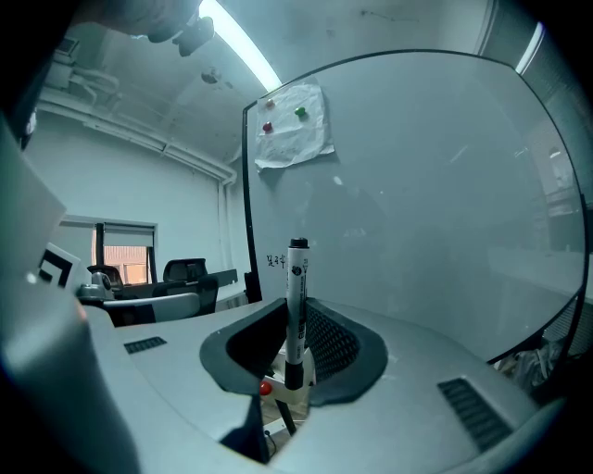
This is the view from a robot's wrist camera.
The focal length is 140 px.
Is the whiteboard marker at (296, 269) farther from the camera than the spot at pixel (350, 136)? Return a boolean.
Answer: False
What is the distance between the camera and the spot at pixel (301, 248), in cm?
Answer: 10.7 centimetres
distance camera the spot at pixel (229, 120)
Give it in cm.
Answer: 202.2 centimetres
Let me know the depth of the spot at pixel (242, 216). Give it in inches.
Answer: 102.9 inches
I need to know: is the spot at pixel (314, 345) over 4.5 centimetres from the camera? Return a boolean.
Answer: True
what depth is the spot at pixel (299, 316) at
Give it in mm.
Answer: 102 millimetres
